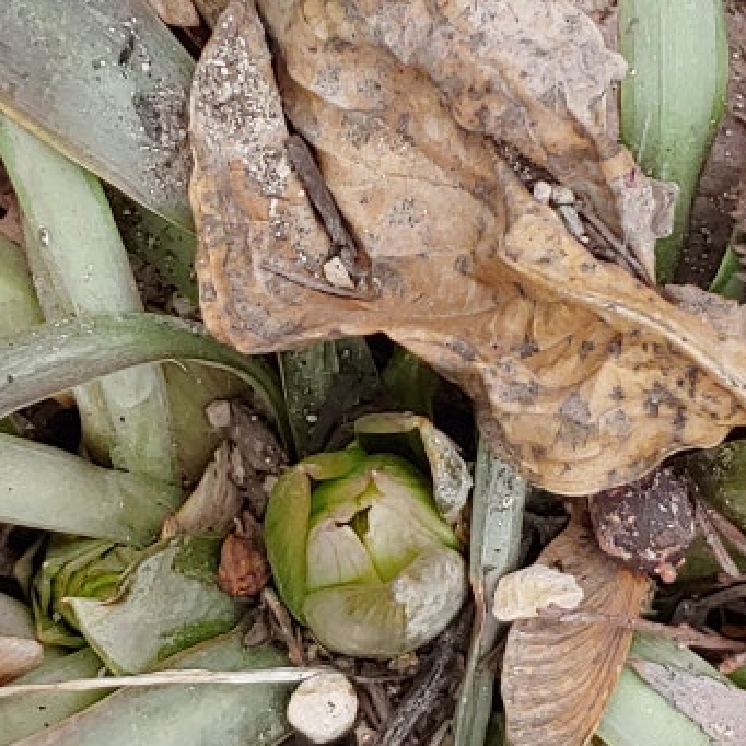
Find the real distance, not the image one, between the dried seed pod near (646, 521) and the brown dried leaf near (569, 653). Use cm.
2.0 centimetres.
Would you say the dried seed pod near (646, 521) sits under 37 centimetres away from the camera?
Yes.
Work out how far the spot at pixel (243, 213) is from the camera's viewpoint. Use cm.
28.8 centimetres.
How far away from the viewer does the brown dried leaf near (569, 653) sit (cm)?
29.0 centimetres.
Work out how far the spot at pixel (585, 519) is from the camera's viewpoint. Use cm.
29.8 centimetres.
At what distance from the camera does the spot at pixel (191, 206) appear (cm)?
28.9 centimetres.
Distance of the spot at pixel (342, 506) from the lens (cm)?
27.9 centimetres.
